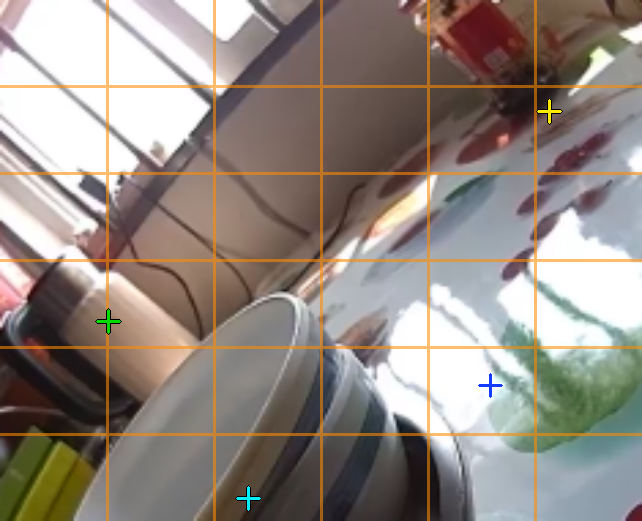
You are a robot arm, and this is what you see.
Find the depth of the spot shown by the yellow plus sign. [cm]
~40.2 centimetres.
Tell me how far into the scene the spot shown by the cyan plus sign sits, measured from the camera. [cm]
~9.7 centimetres.
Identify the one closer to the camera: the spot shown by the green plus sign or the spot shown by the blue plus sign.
The spot shown by the blue plus sign.
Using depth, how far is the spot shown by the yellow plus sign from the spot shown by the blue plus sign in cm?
~27.5 centimetres.
